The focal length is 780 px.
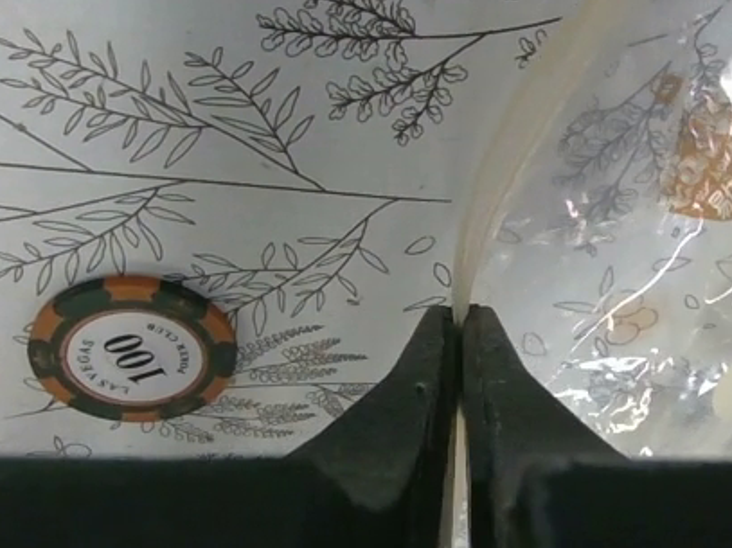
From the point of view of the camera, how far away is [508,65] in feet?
0.43

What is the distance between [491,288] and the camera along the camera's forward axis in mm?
167

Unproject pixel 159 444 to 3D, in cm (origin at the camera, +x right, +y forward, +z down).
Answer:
(-4.6, 18.7, 3.9)

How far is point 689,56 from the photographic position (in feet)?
0.44

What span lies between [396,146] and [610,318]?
0.232 ft

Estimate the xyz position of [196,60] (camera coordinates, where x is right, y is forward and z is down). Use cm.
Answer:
(-2.7, 12.8, -3.5)

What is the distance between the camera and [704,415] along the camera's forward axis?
204 millimetres

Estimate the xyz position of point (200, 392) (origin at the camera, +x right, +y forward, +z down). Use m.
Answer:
(-0.035, 0.177, 0.026)

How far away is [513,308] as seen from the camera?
17.1cm

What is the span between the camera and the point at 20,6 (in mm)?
121

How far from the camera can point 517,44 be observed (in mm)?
130

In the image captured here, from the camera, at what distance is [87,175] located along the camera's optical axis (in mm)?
140

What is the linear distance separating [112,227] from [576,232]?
0.296ft

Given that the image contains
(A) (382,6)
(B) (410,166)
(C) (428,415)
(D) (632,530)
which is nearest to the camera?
(D) (632,530)

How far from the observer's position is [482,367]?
10.5cm

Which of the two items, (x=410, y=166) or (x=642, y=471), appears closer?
(x=642, y=471)

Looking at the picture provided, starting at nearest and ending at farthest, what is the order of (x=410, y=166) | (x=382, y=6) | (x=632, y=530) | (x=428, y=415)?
(x=632, y=530) < (x=428, y=415) < (x=382, y=6) < (x=410, y=166)

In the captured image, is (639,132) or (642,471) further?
(639,132)

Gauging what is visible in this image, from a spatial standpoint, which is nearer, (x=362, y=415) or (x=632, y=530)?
(x=632, y=530)

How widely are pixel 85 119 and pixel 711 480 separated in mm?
123

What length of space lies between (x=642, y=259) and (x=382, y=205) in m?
0.06

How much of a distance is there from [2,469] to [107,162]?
10.9cm

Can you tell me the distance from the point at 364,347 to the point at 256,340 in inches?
0.92
